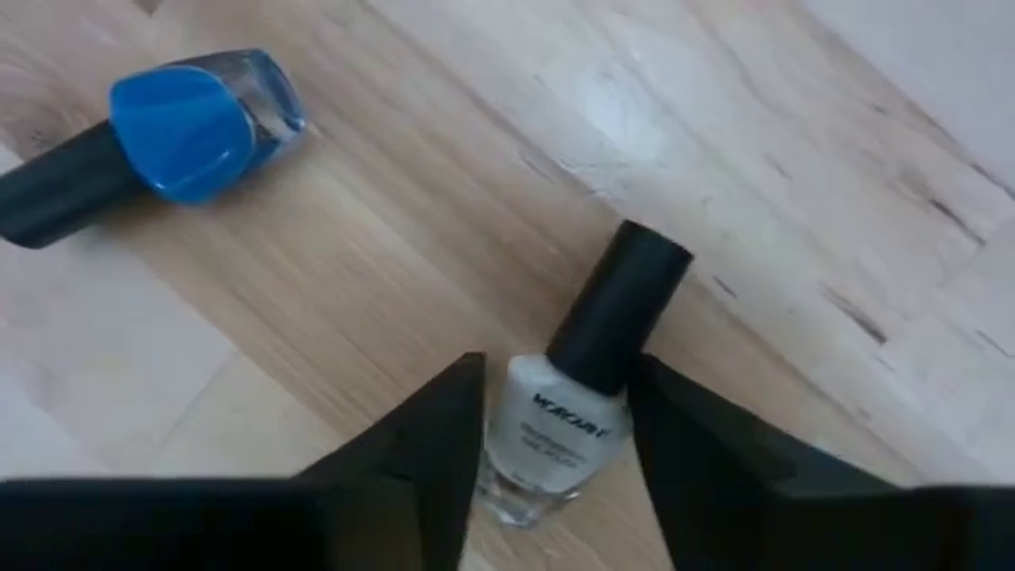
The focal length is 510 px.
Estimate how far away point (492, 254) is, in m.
0.11
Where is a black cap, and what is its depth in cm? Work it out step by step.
Position in the image: (605, 332)
Opposite edges: (578, 382), (660, 235)
Size in pixels = sqrt((660 - 578)^2 + (382 - 235)^2) = 168 px
Physical size: about 2.9 cm
Distance from the camera = focal length * physical size / size in pixels = 510 * 2.9 / 168 = 8.8 cm
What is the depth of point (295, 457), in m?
0.12
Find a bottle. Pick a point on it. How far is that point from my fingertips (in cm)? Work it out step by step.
Where the fingertips would meet: at (556, 374), depth: about 10.9 cm
Bottle: at (559, 429), depth: about 9.0 cm
Ahead = object depth - fingertip depth = 9.0 - 10.9 = -1.9 cm
Right of the fingertips: about -0.1 cm
Down from the fingertips: about 0.6 cm
Distance = sqrt(ahead^2 + right^2 + down^2) = sqrt((-1.9)^2 + (-0.1)^2 + 0.6^2) = 2.0 cm
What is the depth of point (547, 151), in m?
0.10
